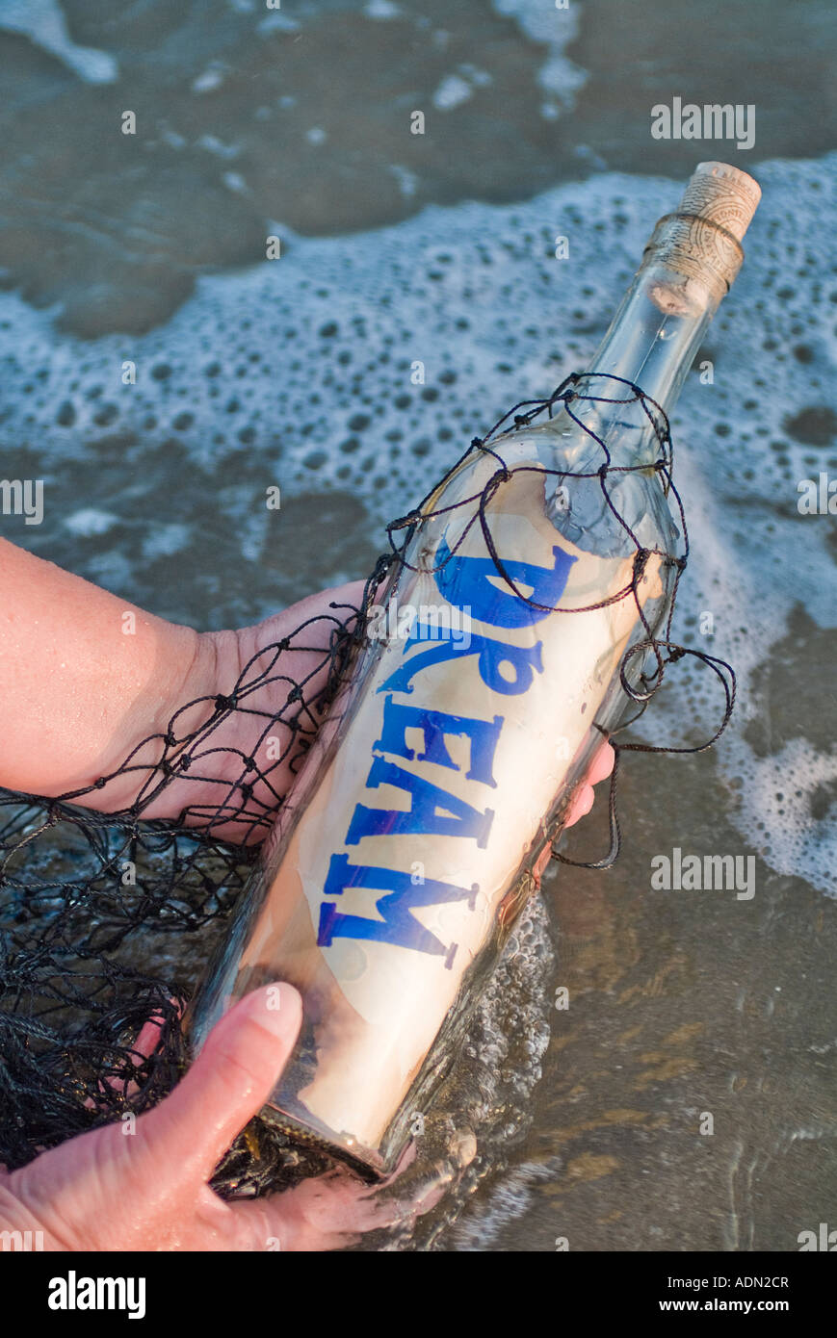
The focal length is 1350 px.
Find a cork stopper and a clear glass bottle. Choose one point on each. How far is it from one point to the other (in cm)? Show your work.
Cork stopper: at (707, 226), depth ≈ 40.1 cm
Clear glass bottle: at (479, 717), depth ≈ 36.6 cm
Difference across the image ≈ 16.1 cm
Depth difference = 40.1 − 36.6 = 3.5 cm
Straight-line distance = √(difference across the image² + depth difference²) = √(16.1² + 3.5²) = 16.5 cm
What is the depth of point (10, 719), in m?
0.429
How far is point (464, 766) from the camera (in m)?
0.363
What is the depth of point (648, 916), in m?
0.494
